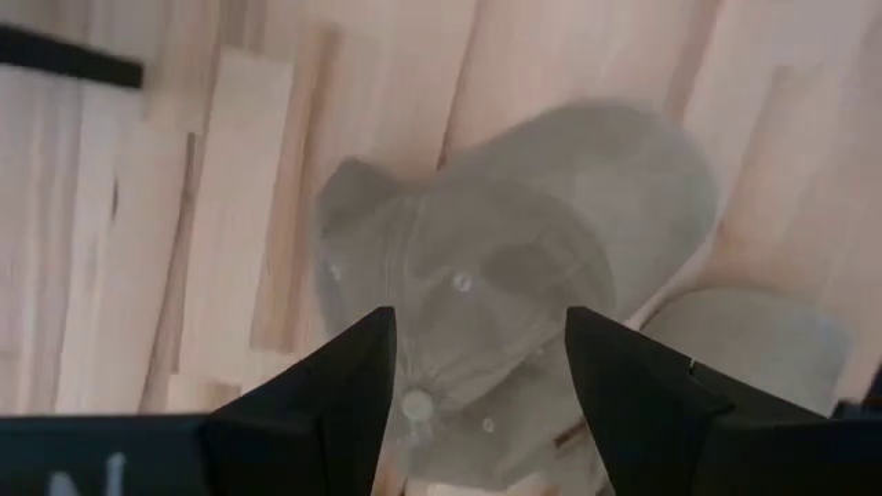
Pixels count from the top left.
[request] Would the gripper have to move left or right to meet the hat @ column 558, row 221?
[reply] Right
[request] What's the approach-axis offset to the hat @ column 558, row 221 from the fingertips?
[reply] 12.8 cm
